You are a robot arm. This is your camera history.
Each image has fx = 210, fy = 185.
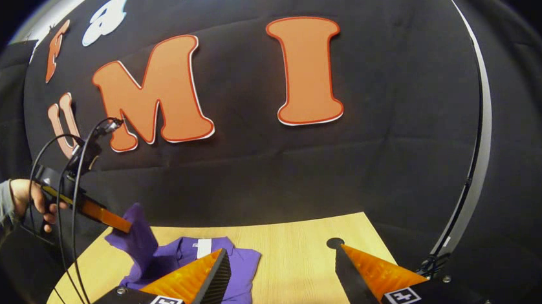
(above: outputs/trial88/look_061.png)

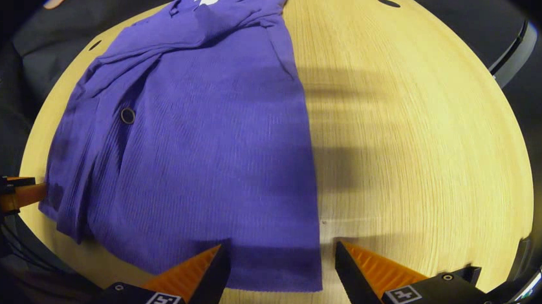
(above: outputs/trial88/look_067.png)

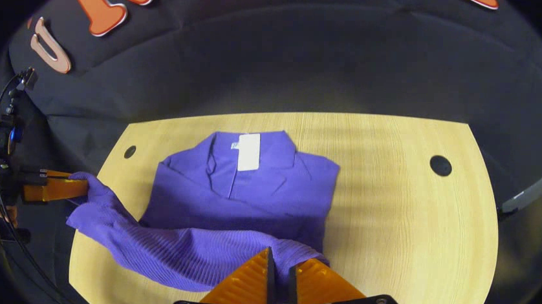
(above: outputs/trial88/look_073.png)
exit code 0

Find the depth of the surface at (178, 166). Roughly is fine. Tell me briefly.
Estimated at 18 inches.

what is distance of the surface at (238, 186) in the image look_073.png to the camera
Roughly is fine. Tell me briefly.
About 15 inches.

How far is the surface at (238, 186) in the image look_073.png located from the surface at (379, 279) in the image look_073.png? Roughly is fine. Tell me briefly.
They're about 12 inches apart.

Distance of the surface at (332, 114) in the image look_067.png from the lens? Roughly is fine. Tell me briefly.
The depth is 7 inches.

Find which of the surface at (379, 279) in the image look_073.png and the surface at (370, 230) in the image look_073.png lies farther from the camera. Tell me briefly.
The surface at (370, 230) in the image look_073.png is farther.

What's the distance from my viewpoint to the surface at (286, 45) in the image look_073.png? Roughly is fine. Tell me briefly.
It's about 11 inches away.

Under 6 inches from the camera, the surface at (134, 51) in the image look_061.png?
no

